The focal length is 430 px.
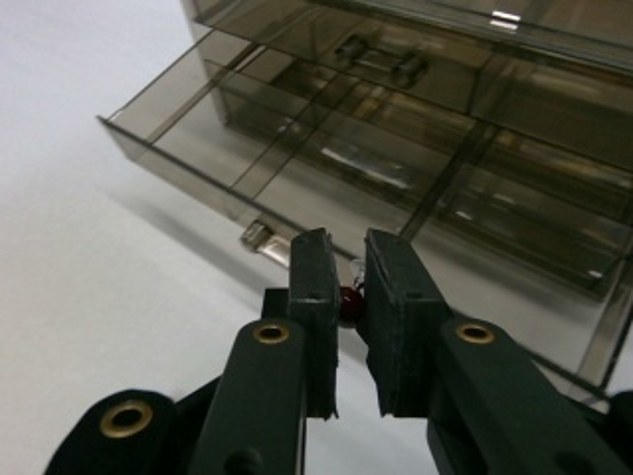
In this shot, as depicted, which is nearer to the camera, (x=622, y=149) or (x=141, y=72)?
(x=622, y=149)

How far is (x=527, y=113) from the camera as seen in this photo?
0.148m

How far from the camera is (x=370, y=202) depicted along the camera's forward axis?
23.3cm

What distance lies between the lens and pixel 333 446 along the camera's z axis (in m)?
0.168

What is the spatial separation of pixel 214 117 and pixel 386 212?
0.447ft

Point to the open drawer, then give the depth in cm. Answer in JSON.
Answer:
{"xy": [186, 179], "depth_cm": 18.5}

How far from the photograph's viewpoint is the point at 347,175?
242 millimetres

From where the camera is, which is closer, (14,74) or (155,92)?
(155,92)

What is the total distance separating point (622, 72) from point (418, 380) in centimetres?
10.9

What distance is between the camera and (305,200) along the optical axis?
0.238 m

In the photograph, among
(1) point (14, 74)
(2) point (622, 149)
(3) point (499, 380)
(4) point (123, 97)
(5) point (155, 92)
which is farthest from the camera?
(1) point (14, 74)

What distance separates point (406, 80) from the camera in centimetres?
15.5

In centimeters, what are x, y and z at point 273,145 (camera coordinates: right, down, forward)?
(-2.6, -5.6, 26.3)

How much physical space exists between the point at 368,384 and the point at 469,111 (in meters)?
0.115

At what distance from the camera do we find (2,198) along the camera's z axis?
26.0cm

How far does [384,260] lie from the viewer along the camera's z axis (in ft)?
0.287

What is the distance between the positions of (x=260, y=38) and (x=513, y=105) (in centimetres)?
11.5

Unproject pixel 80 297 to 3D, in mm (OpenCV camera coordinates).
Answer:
(-120, 31, 215)
